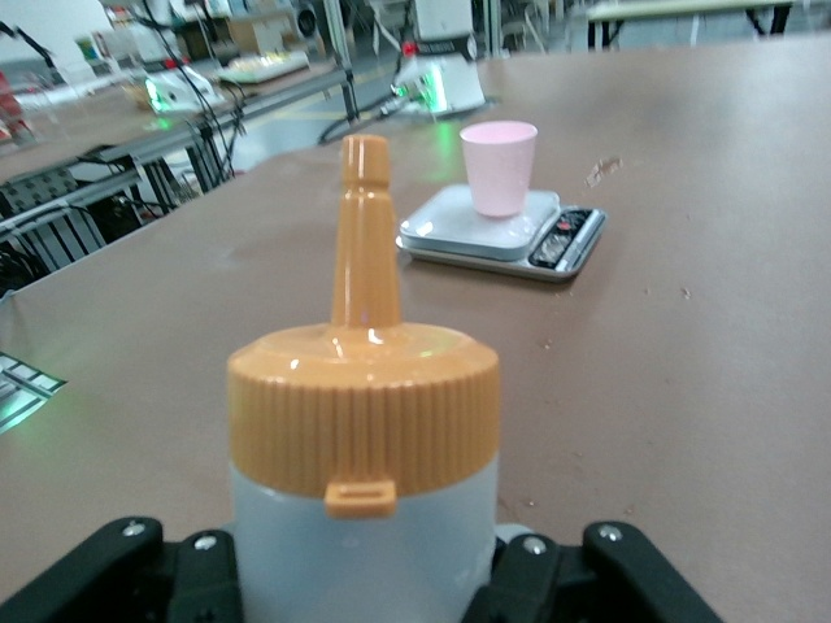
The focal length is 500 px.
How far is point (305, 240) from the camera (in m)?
0.643
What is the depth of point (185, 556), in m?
0.105
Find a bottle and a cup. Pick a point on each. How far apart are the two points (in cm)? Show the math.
Bottle: at (365, 414), depth ≈ 7.7 cm
Cup: at (497, 148), depth ≈ 48.6 cm
Gap across the image ≈ 19.5 cm
Depth gap = 48.6 − 7.7 = 40.9 cm
Total distance = √(gap across the image² + depth gap²) = √(19.5² + 40.9²) = 45.3 cm
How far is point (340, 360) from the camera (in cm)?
8.5
